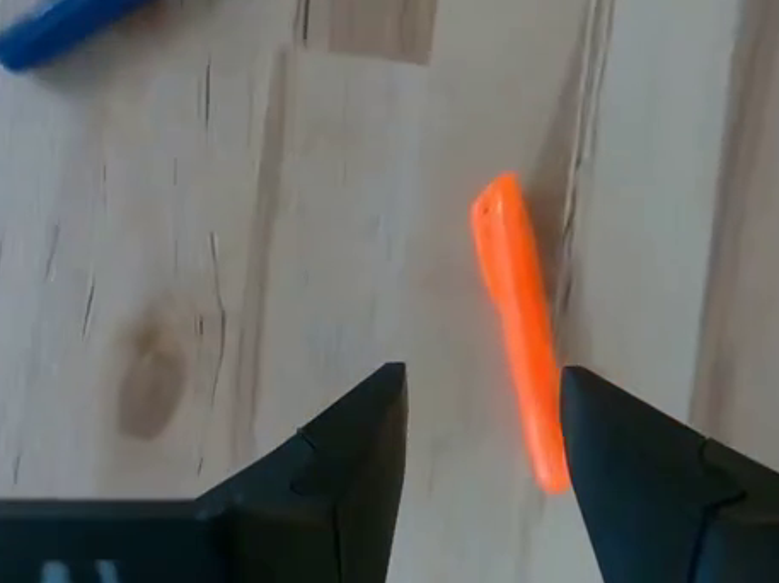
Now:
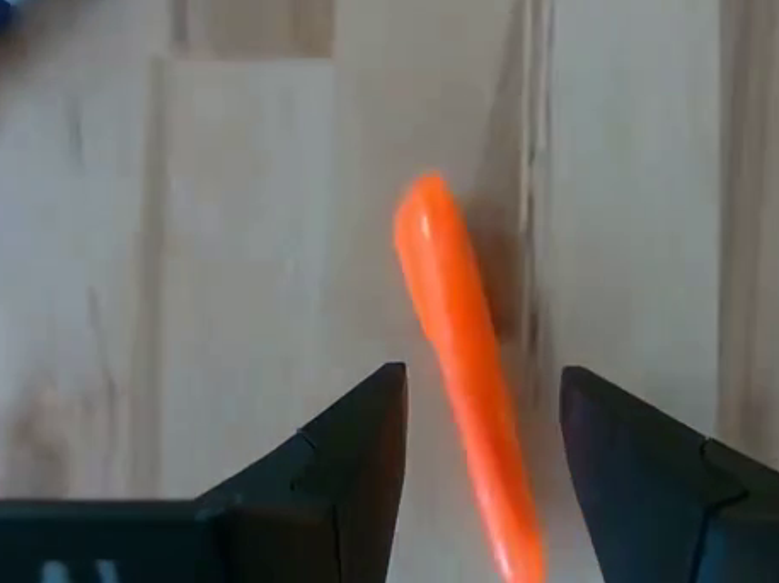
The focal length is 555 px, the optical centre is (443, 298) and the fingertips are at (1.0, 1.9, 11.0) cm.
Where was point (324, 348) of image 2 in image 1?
[405, 305]
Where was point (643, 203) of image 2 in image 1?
[657, 209]
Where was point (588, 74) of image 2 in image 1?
[628, 102]
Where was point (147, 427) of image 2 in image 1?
[252, 353]
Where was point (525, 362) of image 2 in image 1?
[559, 319]
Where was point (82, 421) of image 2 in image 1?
[197, 341]
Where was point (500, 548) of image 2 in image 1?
[540, 460]
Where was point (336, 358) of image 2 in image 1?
[414, 317]
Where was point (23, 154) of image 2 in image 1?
[159, 115]
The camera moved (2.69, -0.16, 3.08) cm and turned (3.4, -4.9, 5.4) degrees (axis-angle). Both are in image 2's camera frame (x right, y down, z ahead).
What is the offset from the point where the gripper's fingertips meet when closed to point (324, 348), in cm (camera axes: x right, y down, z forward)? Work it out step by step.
In image 1: (405, 305)
Lens distortion: small
With the camera's turn undone = (405, 305) rotated by (-3.4, 4.9, -5.4) degrees = (455, 339)
Shift in x = 455 - 324 = 131 px
Pixels from centre = 455 - 443 = 12 px
Depth = (focal length * move right - pixels from centre * move ahead) / shift = (555 * 2.69 - 12 * 3.08) / 131 = (1492.95 - 36.96) / 131 = 1455.99 / 131 = 11.1 cm
Right of the camera = (x - centre x) * depth / focal length = (324 - 443) * 11.1 / 555 = -2.4 cm
Down from the camera = (y - centre y) * depth / focal length = (348 - 298) * 11.1 / 555 = 1.0 cm
Offset = (right, down, depth) - fingertips = (-2.4, 1.0, 11.1) - (1.0, 1.9, 11.0) = (-3.4, -0.9, 0.1) cm
Would closing now pinch that exact spot? maybe
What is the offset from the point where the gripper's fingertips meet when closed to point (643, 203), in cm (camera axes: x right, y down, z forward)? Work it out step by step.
In image 1: (657, 209)
Lens distortion: small
With the camera's turn undone = (657, 209) rotated by (-3.4, 4.9, -5.4) degrees = (703, 217)
Shift in x = 703 - 643 = 60 px
Pixels from centre = 703 - 443 = 260 px
Depth = (focal length * move right - pixels from centre * move ahead) / shift = (555 * 2.69 - 260 * 3.08) / 60 = (1492.95 - 800.8) / 60 = 692.15 / 60 = 11.5 cm
Right of the camera = (x - centre x) * depth / focal length = (643 - 443) * 11.5 / 555 = 4.1 cm
Down from the camera = (y - centre y) * depth / focal length = (203 - 298) * 11.5 / 555 = -2.0 cm
Offset = (right, down, depth) - fingertips = (4.1, -2.0, 11.5) - (1.0, 1.9, 11.0) = (3.1, -3.9, 0.5) cm
Would closing now pinch that exact spot? no
